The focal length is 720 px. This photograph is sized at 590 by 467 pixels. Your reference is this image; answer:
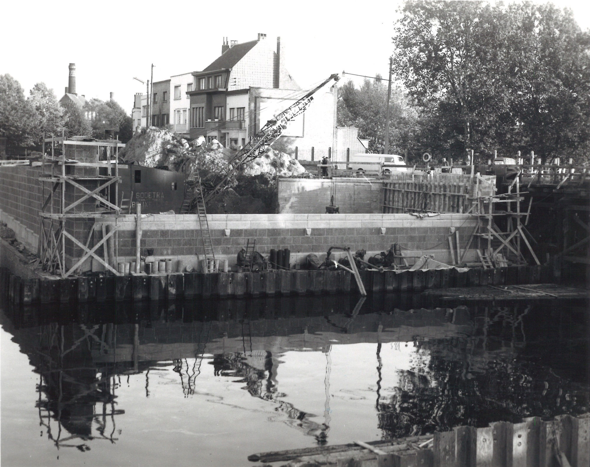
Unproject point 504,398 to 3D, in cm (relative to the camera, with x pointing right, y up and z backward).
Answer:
(508, -401, -1734)

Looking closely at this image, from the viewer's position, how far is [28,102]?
7350 centimetres

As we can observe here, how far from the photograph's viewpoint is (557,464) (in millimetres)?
11250

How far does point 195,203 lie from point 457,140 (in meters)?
25.1

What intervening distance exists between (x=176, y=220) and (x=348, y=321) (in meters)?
8.14

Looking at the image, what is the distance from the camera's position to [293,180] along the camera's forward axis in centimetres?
4328

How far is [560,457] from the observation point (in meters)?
11.2

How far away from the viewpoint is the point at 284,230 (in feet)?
101

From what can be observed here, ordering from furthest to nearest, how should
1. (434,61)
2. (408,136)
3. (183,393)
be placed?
(408,136) > (434,61) > (183,393)

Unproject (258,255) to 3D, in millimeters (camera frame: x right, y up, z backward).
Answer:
(-1536, -913, -29922)

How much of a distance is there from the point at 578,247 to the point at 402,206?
9.97 meters

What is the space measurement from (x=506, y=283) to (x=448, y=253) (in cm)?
299

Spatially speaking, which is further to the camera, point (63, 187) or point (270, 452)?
point (63, 187)

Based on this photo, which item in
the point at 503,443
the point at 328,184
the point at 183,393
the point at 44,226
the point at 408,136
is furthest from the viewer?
the point at 408,136

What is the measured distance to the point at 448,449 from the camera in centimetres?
1081

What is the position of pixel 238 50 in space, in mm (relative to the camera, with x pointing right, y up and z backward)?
(-5563, 17916, -70062)

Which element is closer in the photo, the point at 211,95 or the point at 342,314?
the point at 342,314

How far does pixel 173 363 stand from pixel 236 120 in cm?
4612

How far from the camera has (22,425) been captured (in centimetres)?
1472

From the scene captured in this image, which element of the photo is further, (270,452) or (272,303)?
(272,303)

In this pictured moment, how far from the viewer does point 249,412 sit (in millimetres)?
15867

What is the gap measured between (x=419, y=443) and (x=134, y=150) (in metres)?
49.1

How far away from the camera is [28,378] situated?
59.0 ft
